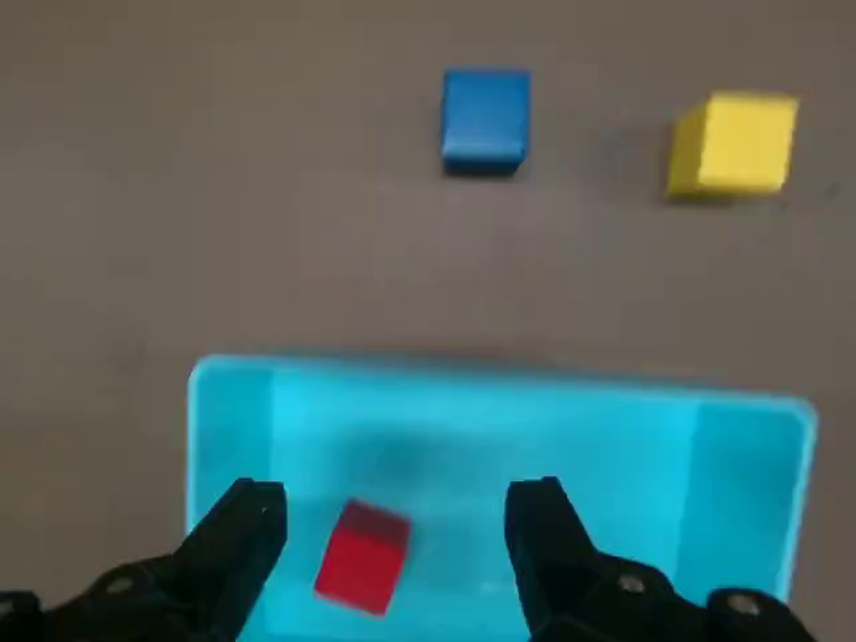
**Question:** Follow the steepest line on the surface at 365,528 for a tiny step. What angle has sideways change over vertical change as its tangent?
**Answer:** About 2°

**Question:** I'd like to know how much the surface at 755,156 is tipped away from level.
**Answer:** About 1°

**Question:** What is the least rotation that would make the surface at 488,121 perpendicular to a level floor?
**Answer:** About 88°

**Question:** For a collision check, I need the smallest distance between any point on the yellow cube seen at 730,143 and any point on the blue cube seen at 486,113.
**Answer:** About 0.099 m

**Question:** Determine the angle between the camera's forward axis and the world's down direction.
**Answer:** About 6°

